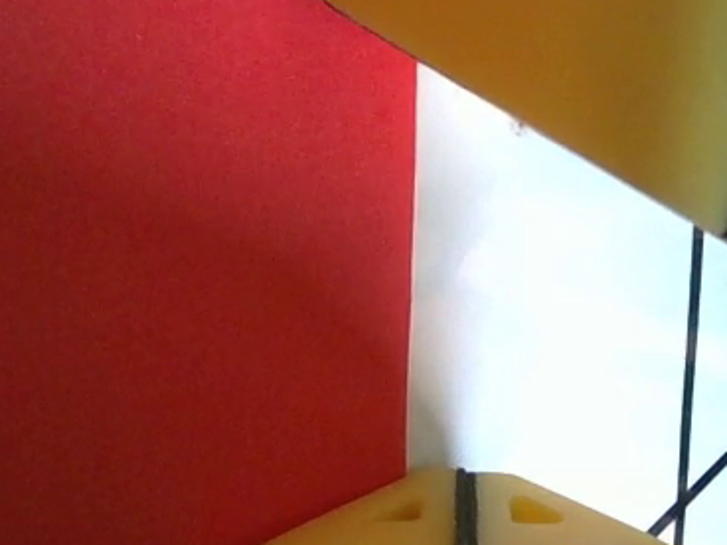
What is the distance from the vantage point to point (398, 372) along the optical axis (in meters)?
0.086

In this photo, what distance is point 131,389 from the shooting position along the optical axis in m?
0.066

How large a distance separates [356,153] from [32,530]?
41mm

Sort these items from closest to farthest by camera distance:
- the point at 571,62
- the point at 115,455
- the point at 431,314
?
the point at 571,62, the point at 115,455, the point at 431,314

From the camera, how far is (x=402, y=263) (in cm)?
8.2

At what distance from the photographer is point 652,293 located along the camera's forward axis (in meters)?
0.119

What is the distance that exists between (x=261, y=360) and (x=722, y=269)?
0.314 feet

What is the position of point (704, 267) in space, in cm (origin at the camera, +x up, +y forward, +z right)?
(0.1, 12.9, 5.9)

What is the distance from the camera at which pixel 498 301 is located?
95 mm

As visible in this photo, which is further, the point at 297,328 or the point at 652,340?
the point at 652,340

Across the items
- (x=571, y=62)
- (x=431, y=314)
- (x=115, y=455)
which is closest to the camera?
(x=571, y=62)

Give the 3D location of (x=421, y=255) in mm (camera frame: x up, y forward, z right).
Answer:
(2, 84, 6)

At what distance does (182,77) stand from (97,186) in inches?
0.41

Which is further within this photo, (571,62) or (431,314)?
(431,314)

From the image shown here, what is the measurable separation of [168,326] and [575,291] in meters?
0.059

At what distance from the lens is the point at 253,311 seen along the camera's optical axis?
0.236 ft

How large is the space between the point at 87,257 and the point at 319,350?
25mm

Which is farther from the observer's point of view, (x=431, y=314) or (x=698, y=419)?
(x=698, y=419)

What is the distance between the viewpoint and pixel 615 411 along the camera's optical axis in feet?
0.396

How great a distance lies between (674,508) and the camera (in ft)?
0.475

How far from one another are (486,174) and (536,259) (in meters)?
0.016

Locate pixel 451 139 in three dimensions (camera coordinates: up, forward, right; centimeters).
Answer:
(1.4, 8.2, 0.9)

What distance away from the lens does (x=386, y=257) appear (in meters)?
0.081
